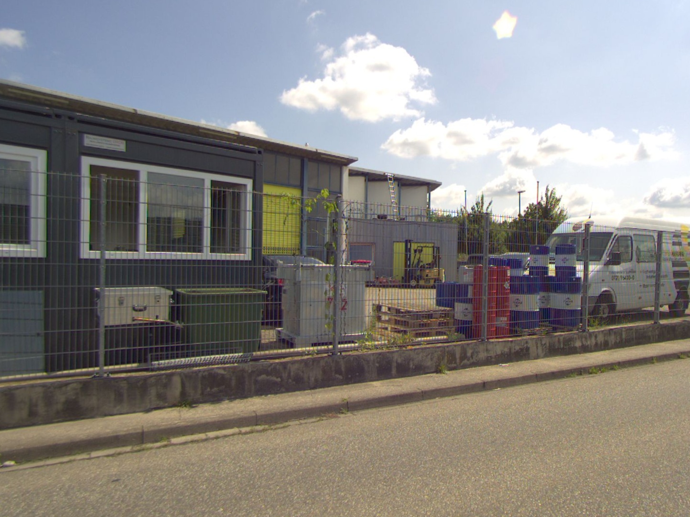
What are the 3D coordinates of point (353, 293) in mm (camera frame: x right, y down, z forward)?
(132, 486, 6786)

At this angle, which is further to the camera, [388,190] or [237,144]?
[388,190]

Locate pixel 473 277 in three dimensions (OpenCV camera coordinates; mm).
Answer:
(2068, 286, 7376)

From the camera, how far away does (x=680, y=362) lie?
278 inches

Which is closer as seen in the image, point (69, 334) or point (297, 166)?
point (69, 334)

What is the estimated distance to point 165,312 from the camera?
225 inches

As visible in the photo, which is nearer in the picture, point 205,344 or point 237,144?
point 205,344

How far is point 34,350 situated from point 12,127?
6.99ft

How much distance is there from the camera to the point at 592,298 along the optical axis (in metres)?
8.36

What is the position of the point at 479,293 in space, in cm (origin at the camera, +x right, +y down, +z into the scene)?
(204, 52, 699)

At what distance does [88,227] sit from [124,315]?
0.94 meters

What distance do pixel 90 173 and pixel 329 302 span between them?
2.85 meters

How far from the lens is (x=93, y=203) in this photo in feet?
15.6

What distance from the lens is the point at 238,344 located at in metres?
5.70

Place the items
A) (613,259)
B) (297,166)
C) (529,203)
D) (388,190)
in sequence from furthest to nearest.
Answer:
(529,203)
(388,190)
(297,166)
(613,259)

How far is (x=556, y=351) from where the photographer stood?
296 inches

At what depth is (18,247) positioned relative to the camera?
16.4 feet

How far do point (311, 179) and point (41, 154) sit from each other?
21451 mm

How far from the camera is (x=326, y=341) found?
599 cm

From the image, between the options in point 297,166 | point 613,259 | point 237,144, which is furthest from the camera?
point 297,166

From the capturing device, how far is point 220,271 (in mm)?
5875

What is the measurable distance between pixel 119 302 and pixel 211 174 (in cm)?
203

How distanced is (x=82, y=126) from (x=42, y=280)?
1.63 m
